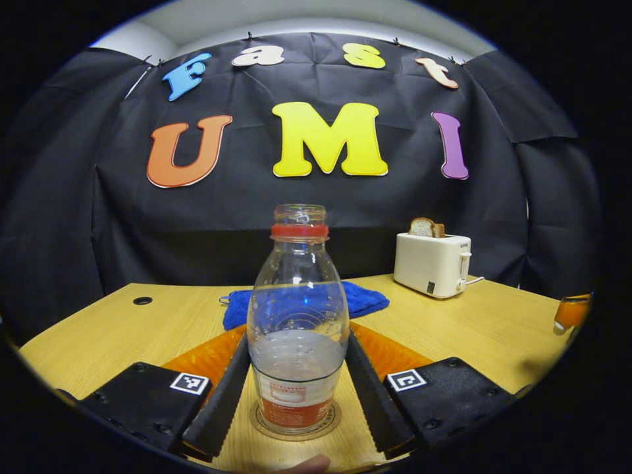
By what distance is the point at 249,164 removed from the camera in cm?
53.6

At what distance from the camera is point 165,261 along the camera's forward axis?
501 mm

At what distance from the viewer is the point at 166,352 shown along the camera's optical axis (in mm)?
211

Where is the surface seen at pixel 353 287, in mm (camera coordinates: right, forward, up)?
(91, 485, -137)

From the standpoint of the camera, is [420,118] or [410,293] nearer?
[410,293]

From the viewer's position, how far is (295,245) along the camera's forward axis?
0.331 feet

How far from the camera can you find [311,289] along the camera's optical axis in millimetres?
96

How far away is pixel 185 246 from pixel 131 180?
1.057 ft

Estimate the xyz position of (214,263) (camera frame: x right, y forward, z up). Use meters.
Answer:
(-0.287, 0.536, -0.084)

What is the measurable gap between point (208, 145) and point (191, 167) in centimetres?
9.2

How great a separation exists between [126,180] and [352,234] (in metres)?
0.757

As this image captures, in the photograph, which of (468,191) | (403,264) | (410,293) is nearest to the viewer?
(410,293)

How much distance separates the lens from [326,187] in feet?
1.914

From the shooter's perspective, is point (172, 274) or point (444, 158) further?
point (444, 158)

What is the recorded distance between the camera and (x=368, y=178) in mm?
610

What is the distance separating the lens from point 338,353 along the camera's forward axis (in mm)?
100

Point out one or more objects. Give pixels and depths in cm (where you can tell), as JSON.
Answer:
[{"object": "round coaster", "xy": [332, 424]}, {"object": "blue cloth", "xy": [366, 299], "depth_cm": 41.5}, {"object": "water bottle", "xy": [298, 283]}, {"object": "table", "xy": [108, 323]}, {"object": "toaster", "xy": [432, 263], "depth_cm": 45.2}]

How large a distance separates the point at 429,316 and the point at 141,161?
926 mm
